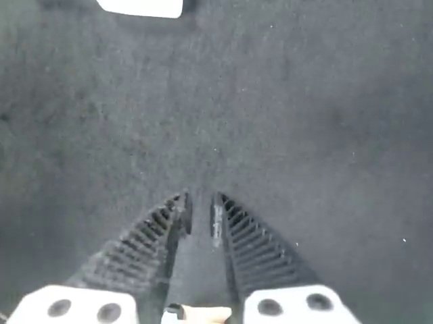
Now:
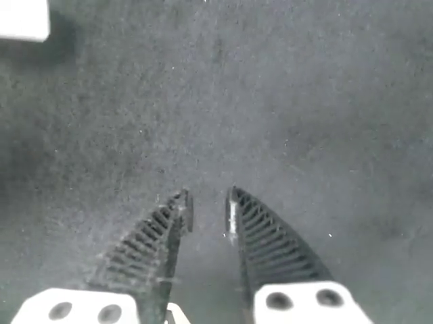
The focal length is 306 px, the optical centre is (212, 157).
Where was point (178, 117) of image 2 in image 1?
[247, 132]
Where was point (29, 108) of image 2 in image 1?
[117, 137]
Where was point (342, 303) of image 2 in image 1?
on the gripper
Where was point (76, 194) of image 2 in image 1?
hidden
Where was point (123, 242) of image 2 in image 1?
on the gripper
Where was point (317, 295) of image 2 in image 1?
on the gripper
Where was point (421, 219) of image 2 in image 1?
out of view
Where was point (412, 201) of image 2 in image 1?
out of view
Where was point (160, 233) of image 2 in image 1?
on the gripper
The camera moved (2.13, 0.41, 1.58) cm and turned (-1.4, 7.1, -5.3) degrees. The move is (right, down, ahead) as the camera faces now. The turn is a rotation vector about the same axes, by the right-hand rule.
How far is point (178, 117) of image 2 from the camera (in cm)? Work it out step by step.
In image 1: (247, 132)
Lens distortion: small
With the camera's turn undone = (247, 132) rotated by (1.4, -7.1, 5.3) degrees = (212, 126)
Parallax in x = 212 − 178 = 34 px
Pixels from centre = 212 − 212 = 0 px
Depth = (focal length × move right − pixels from centre × move ahead) ÷ parallax = (306 × 2.13 − 0 × 1.58) ÷ 34 = (651.78 − 0) ÷ 34 = 651.78 ÷ 34 = 19.2 cm
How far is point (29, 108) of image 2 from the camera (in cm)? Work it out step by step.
In image 1: (117, 137)
Lens distortion: small
With the camera's turn undone = (117, 137) rotated by (1.4, -7.1, 5.3) degrees = (76, 117)
Parallax in x = 76 − 29 = 47 px
Pixels from centre = 76 − 212 = -136 px
Depth = (focal length × move right − pixels from centre × move ahead) ÷ parallax = (306 × 2.13 − (-136) × 1.58) ÷ 47 = (651.78 − (-214.88)) ÷ 47 = 866.66 ÷ 47 = 18.4 cm
